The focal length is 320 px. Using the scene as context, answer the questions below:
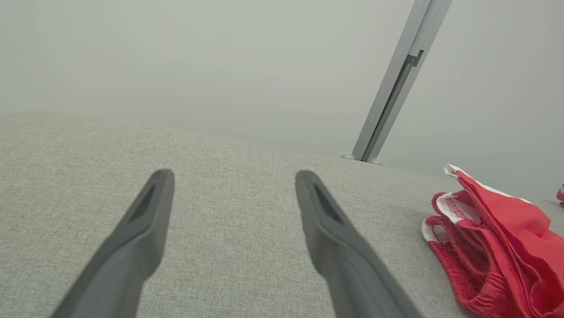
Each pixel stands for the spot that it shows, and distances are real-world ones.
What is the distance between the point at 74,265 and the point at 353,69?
0.646 meters

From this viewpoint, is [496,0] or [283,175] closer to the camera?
[283,175]

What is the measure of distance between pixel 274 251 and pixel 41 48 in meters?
0.736

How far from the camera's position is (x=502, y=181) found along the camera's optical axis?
2.856ft

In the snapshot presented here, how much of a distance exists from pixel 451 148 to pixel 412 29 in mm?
314

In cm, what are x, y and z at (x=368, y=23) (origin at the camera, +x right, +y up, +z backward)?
(17.6, 27.7, -66.8)

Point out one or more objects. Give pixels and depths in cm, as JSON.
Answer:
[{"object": "garment", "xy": [519, 271], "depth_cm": 25.1}]

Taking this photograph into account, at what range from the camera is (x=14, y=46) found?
0.648 meters

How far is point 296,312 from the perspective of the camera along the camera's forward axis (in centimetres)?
22.7

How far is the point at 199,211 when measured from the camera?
291 mm

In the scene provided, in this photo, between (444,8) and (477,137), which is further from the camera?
(477,137)

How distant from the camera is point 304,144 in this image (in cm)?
79.4

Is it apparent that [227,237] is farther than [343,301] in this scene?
Yes

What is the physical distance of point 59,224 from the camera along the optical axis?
0.237 m

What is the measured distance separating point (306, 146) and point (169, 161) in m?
0.480

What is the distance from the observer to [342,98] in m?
0.744

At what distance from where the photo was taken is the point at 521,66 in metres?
0.728

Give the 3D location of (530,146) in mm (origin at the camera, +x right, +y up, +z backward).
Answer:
(601, 30, -826)
